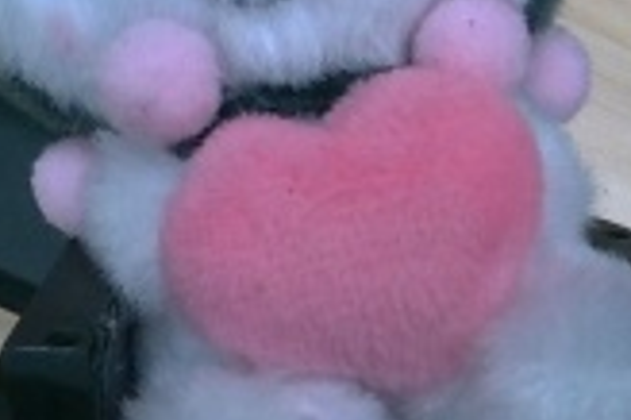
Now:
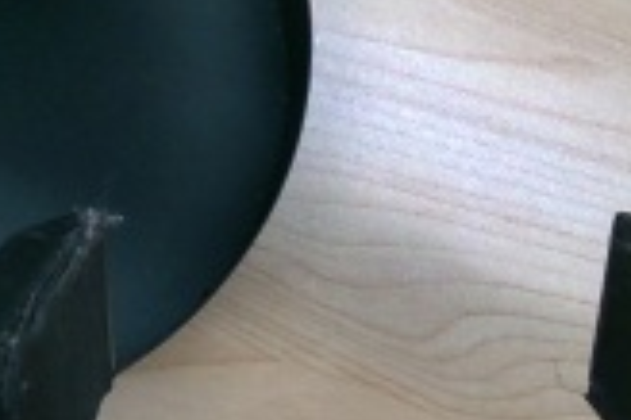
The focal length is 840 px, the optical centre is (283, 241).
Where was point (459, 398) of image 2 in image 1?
hidden
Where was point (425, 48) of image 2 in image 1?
hidden
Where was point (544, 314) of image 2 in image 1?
hidden
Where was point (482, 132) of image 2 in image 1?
hidden
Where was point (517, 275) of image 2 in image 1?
hidden
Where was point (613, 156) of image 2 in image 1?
hidden
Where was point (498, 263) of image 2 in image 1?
hidden
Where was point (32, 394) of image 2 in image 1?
on the gripper
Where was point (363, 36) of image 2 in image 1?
hidden
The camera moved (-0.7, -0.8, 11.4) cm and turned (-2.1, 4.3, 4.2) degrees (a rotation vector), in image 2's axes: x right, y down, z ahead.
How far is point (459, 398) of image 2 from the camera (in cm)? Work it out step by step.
In image 1: hidden, so can't triangulate
Estimated depth ≈ 19.7 cm
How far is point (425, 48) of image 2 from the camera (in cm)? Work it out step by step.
In image 1: hidden, so can't triangulate
Estimated depth ≈ 20.4 cm
